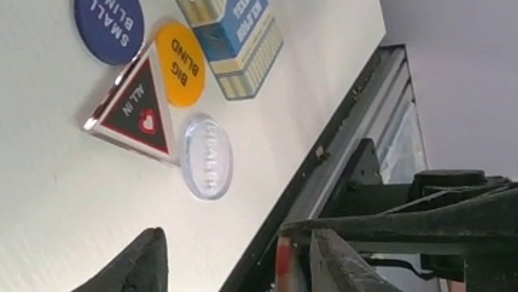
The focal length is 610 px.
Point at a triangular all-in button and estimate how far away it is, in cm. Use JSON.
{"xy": [131, 106], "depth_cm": 31.9}
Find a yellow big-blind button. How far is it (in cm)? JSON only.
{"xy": [180, 63], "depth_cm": 35.8}
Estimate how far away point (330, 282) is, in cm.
10.9
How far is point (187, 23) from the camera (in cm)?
37.3
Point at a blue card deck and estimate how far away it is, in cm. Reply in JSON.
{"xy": [225, 10], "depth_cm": 37.1}
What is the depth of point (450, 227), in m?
0.175
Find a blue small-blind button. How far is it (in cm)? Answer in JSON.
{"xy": [110, 16], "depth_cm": 30.8}
